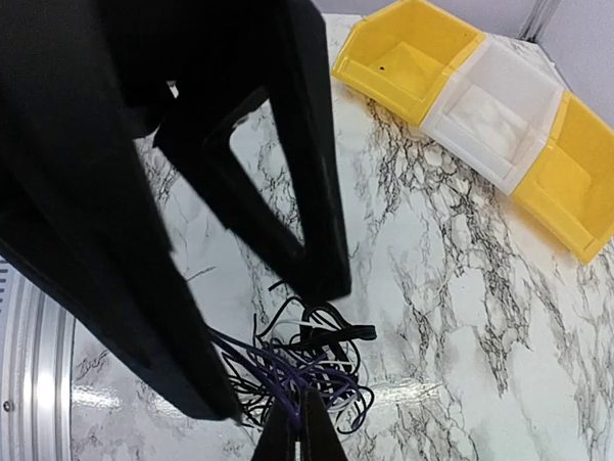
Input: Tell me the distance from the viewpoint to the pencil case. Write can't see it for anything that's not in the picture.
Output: can't see it
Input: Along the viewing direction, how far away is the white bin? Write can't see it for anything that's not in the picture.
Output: Approximately 41.5 cm.
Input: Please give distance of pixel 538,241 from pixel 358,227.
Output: Approximately 21.0 cm.
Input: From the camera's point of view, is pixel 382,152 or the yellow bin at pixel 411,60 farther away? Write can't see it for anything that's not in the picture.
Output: The yellow bin at pixel 411,60.
